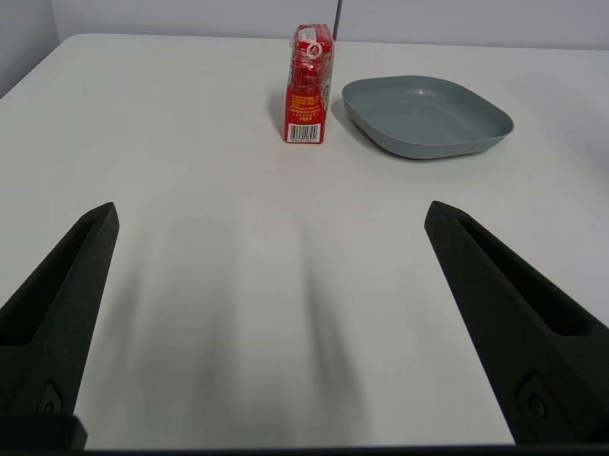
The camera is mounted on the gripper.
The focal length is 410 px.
0.02 m of clearance, enough for the carton?
No.

longest dimension the carton
Use meters.
Somewhere around 0.094 m.

Which of the plate and the carton is the camera farther from?
That would be the plate.

